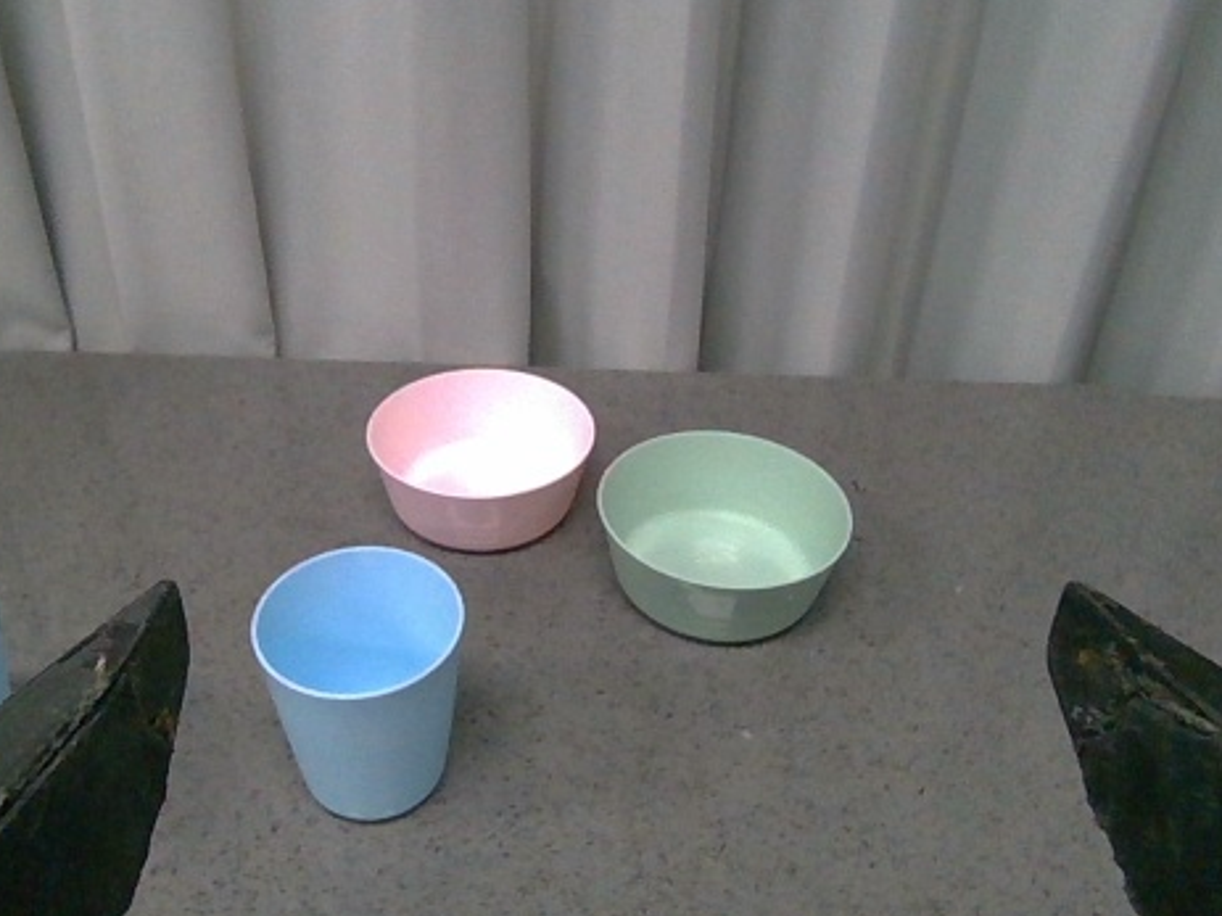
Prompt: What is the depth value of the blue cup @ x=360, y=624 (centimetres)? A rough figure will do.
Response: 43 centimeters.

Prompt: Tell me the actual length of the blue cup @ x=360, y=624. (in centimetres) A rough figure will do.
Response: 10 centimeters.

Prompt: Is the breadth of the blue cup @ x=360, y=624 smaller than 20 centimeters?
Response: Yes.

